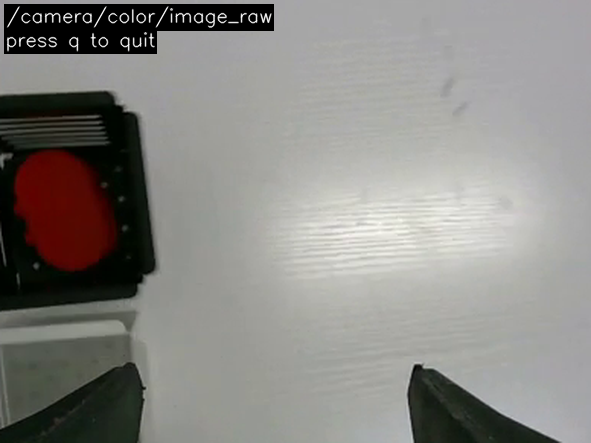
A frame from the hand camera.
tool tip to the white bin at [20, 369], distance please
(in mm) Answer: Approximately 159 millimetres.
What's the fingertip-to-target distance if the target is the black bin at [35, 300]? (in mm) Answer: Approximately 145 millimetres.
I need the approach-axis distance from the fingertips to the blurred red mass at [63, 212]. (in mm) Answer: Approximately 148 millimetres.
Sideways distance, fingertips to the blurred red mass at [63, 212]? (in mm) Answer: 111 millimetres left.
